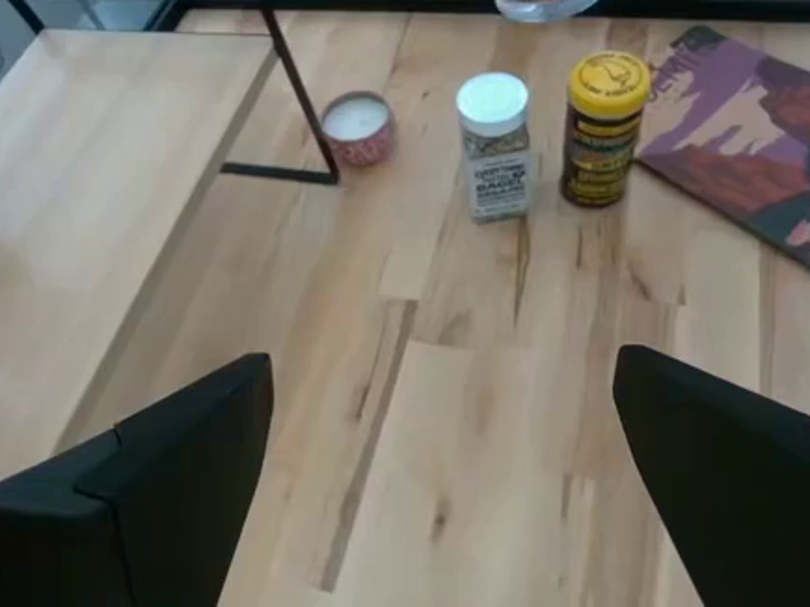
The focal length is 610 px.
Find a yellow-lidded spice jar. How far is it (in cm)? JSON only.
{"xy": [609, 75], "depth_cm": 37.0}
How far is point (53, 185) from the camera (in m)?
0.352
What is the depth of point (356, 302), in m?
0.445
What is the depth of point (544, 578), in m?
0.333
